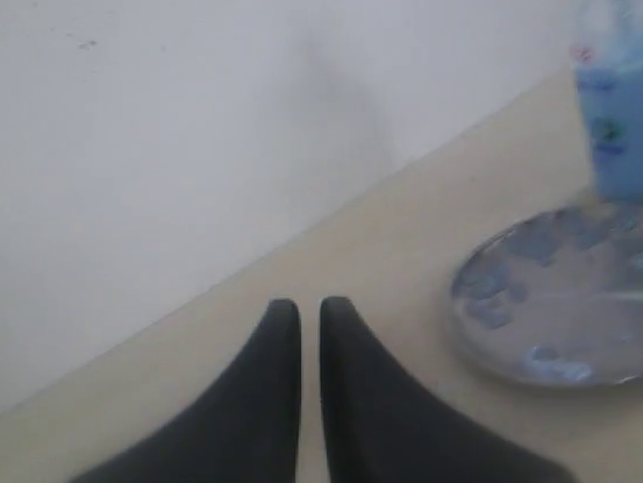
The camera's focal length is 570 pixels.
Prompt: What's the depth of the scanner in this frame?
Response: I can't see the scanner here.

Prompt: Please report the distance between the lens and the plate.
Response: It's roughly 16.6 in from the lens.

